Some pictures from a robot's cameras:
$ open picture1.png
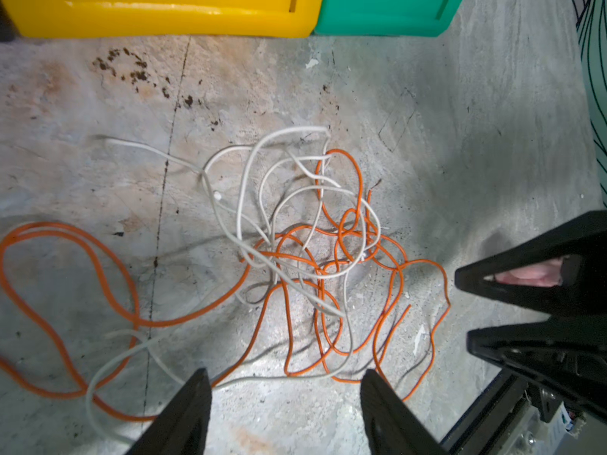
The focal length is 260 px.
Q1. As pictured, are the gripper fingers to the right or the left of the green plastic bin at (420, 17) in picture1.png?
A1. left

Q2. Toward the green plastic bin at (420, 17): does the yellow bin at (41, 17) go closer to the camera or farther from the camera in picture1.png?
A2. farther

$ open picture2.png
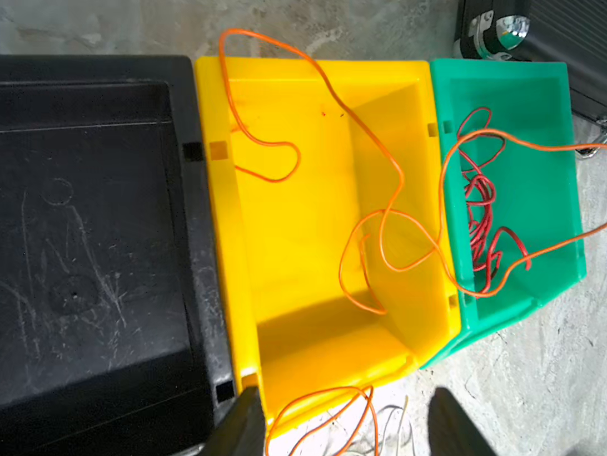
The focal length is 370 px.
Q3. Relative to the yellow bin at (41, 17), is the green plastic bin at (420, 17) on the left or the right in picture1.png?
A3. right

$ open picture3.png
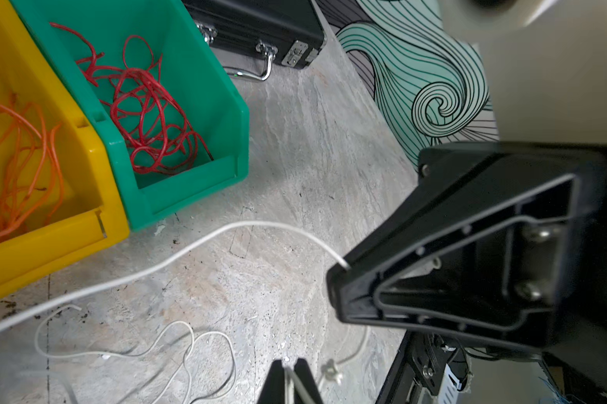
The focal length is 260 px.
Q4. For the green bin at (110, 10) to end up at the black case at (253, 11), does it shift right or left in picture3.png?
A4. right

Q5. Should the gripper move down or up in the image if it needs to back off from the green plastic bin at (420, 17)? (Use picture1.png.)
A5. down

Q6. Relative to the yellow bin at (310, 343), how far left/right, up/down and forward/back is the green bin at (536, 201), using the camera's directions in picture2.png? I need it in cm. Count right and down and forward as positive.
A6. (+16.7, -8.4, +4.0)

